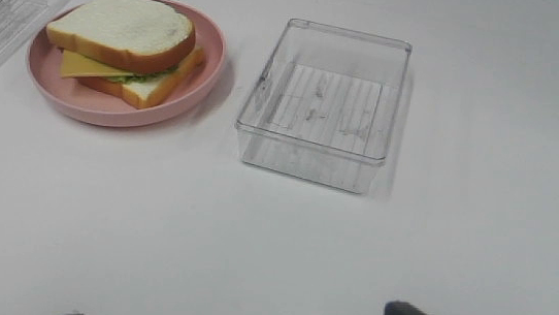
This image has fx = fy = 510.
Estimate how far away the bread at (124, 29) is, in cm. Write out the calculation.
Real size ≈ 13.2 cm
Endpoints: (70, 11), (189, 52)
Apparent size = √((189 - 70)² + (52 - 11)²) = 126 px
Distance from the camera = focal length × real size / apparent size = 510 × 13.2 / 126 = 53.4 cm
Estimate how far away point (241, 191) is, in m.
0.464
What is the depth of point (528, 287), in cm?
41.4
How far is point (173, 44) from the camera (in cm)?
50.7
